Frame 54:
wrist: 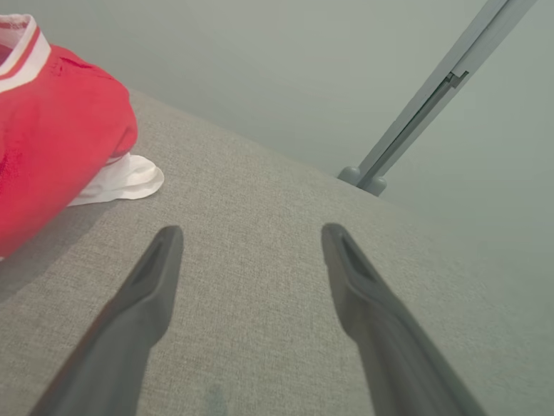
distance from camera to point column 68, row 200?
Roughly 15.6 centimetres.
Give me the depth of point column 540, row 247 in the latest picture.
Maybe 93.6 centimetres.
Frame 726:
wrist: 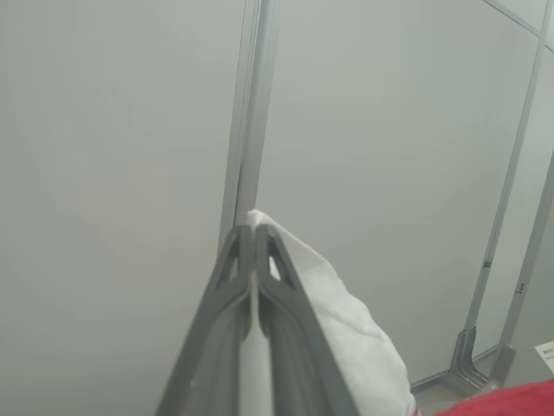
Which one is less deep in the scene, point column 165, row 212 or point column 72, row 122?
Point column 72, row 122 is closer.
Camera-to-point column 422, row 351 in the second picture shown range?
Somewhere near 113.5 centimetres.
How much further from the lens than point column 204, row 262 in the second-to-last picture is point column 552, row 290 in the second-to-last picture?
Roughly 24.8 centimetres.
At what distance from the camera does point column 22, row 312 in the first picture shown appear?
It's about 15.2 centimetres away.
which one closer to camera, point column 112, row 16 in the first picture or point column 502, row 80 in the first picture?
Point column 112, row 16 in the first picture is closer to the camera.
